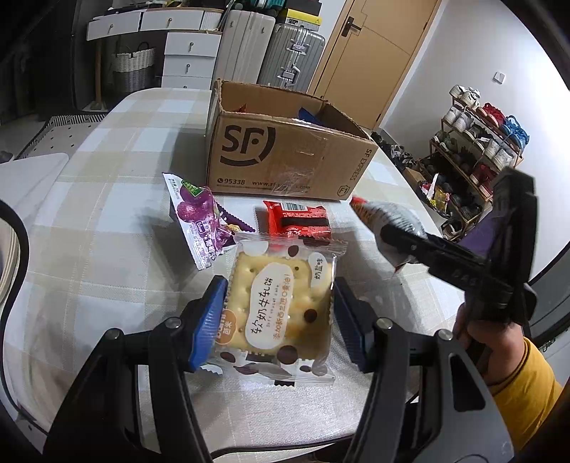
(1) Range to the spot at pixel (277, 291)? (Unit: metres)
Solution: 0.11 m
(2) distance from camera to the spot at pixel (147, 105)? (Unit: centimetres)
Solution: 41 cm
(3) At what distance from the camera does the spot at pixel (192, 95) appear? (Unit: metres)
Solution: 0.48 m
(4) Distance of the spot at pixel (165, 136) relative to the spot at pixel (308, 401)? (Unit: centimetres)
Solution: 45 cm
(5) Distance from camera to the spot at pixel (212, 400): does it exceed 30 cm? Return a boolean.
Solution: false
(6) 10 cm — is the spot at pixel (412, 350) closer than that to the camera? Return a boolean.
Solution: true
